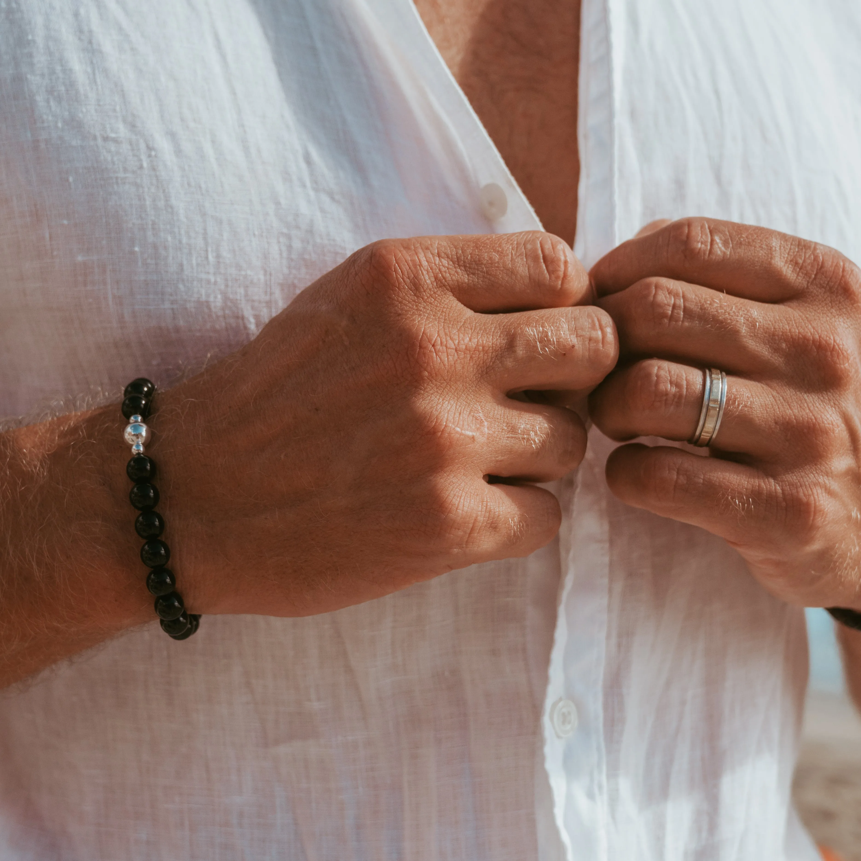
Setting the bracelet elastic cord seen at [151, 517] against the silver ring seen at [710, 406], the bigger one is the bracelet elastic cord.
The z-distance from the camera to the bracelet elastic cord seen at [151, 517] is 28 cm.
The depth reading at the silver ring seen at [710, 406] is 29 cm.
